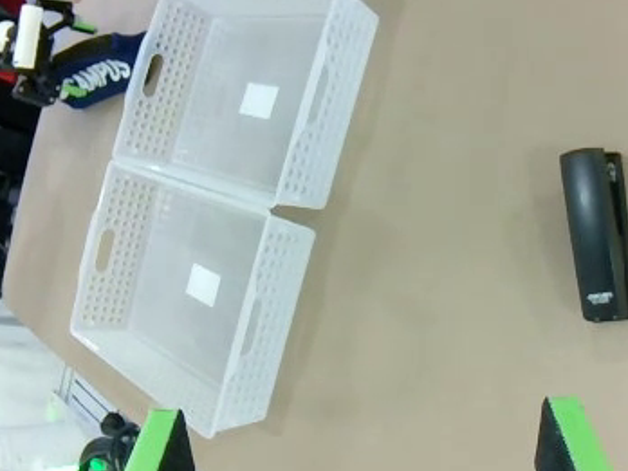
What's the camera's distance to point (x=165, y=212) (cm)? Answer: 77.3
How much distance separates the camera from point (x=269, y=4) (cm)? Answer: 66.0
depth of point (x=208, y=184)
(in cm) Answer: 62.9
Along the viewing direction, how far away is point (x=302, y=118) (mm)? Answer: 547
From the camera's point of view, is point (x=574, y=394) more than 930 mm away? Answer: no
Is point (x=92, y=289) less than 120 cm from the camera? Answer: yes
